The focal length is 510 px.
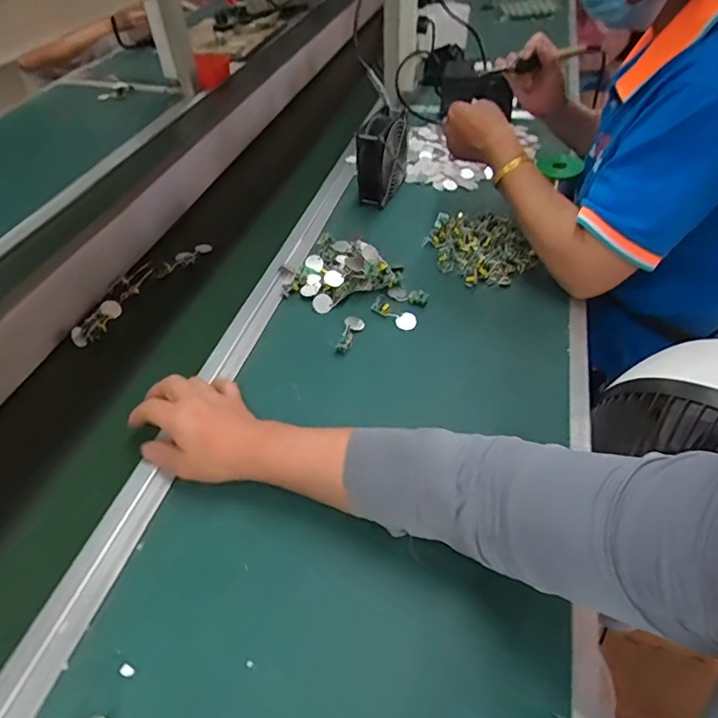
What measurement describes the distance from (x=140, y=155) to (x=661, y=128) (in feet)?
2.948

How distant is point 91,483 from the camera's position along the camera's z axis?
506mm

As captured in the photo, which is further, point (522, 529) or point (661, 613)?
point (522, 529)

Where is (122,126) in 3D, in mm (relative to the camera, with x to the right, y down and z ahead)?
(-582, -571, 1247)

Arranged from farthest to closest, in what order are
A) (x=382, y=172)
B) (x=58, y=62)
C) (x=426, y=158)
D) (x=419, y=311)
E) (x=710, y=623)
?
(x=58, y=62)
(x=426, y=158)
(x=382, y=172)
(x=419, y=311)
(x=710, y=623)

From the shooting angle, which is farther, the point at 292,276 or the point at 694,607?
the point at 292,276

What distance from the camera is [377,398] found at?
0.576 metres

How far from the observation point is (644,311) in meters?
0.688

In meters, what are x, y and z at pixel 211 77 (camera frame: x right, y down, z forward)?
(-0.396, -0.757, 1.368)

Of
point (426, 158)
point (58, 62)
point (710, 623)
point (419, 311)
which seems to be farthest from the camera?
point (58, 62)

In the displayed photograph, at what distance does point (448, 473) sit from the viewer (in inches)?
15.19

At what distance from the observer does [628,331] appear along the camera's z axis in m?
0.714

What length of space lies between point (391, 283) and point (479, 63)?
608 mm

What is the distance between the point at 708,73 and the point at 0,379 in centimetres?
75.5

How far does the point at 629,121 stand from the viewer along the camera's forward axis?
21.52 inches

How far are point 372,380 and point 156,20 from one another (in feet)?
3.422

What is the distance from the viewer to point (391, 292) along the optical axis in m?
0.687

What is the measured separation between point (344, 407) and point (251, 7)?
1732 millimetres

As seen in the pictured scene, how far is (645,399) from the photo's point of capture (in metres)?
0.469

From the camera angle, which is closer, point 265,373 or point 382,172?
point 265,373

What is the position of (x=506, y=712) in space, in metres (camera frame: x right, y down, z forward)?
(0.104, 0.249, 0.357)

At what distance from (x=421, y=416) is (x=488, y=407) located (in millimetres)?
76

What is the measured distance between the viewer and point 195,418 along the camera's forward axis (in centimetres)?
48.0
